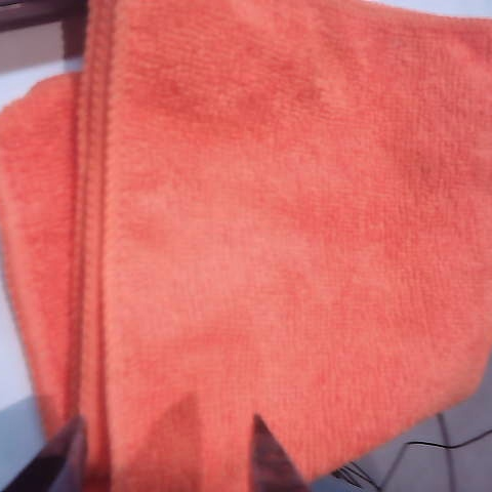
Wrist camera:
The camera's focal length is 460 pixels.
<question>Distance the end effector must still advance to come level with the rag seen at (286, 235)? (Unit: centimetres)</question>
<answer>6.7 centimetres.</answer>
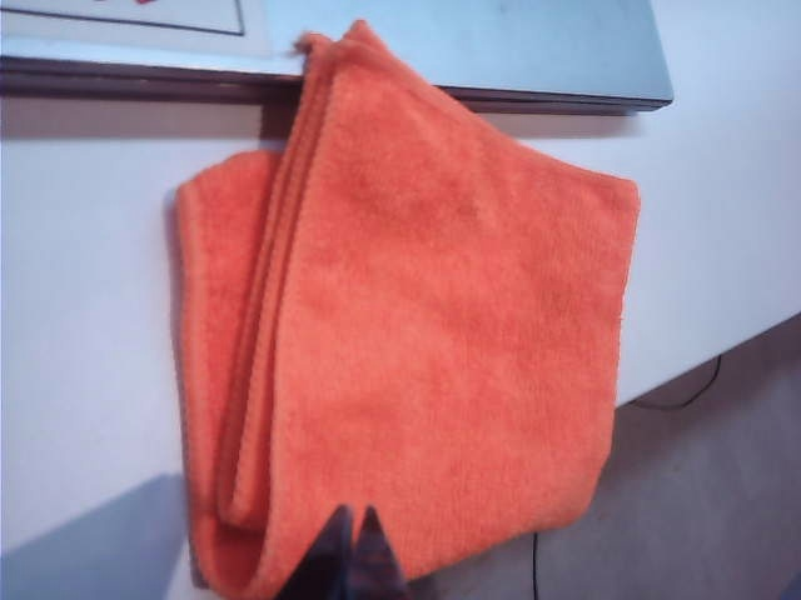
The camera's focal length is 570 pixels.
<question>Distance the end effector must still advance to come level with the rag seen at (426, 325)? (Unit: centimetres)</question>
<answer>10.0 centimetres.</answer>
